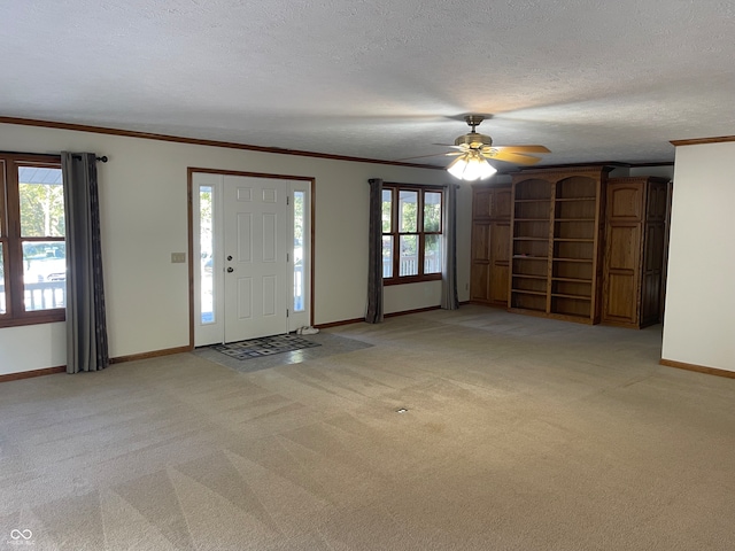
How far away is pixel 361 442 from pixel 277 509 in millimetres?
981

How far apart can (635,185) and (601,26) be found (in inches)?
233

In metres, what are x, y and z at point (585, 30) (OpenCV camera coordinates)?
(0.99, -1.12, 2.49)

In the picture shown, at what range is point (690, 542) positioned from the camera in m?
2.66

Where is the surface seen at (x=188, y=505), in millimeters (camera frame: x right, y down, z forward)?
(-959, 1236, 2930)

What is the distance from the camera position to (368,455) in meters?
3.58

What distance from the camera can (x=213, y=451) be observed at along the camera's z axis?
11.8 feet

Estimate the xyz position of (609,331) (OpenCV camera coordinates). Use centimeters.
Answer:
(338, 78, 763)

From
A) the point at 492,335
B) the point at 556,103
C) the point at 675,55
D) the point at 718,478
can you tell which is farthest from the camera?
the point at 492,335

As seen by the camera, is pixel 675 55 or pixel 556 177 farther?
pixel 556 177

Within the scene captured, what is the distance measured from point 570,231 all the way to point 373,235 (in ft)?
10.6

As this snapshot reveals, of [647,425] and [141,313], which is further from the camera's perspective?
[141,313]

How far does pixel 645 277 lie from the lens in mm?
7828

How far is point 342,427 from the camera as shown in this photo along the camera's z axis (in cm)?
403

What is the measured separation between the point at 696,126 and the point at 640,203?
300 centimetres

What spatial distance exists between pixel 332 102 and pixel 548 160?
15.1 ft

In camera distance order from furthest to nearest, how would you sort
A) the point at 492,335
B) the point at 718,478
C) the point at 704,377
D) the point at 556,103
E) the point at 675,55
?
the point at 492,335
the point at 704,377
the point at 556,103
the point at 718,478
the point at 675,55

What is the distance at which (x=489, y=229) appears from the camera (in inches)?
377

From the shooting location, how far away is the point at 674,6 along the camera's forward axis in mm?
2188

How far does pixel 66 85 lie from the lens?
365 cm

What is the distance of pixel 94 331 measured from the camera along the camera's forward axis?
5324 mm

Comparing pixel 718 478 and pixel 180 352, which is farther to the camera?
pixel 180 352

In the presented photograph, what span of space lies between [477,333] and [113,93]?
5.20 m
